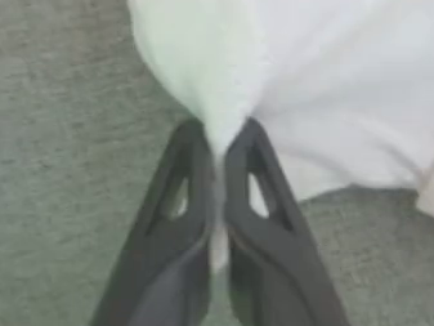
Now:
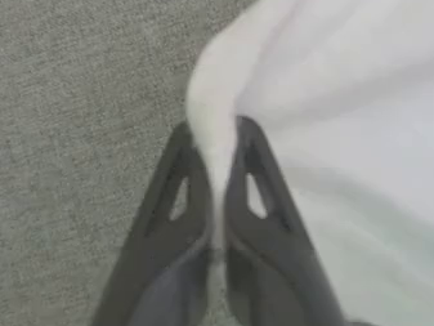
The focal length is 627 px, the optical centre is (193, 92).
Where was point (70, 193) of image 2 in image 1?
out of view
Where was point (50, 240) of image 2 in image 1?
out of view
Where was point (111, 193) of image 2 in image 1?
out of view
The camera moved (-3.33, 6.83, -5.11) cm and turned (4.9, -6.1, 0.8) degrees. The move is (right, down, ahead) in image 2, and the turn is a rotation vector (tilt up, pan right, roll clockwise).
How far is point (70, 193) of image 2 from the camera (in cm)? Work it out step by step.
Match in image 1: out of view, so can't triangulate
Depth by eye ≈ 17.7 cm
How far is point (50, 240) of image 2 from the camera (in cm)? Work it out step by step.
Match in image 1: out of view, so can't triangulate
Depth by eye ≈ 17.8 cm
